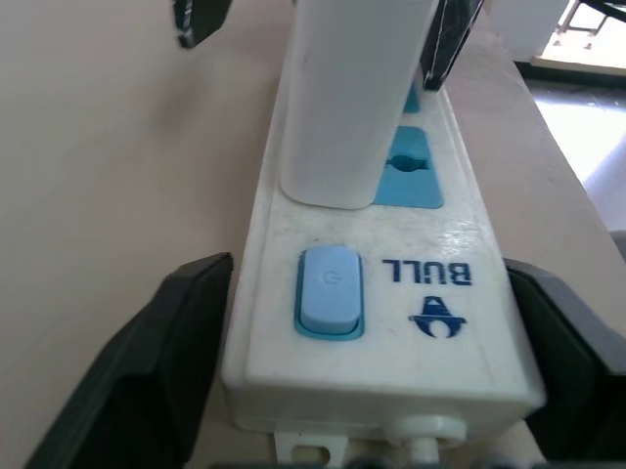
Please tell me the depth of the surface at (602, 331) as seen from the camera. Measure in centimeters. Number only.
6.6
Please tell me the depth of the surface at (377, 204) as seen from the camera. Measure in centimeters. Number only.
9.6
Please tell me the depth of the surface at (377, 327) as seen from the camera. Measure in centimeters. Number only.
7.4
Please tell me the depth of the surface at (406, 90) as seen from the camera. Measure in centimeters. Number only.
7.4
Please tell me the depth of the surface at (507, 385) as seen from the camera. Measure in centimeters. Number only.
6.7
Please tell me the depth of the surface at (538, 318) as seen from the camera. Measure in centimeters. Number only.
7.5
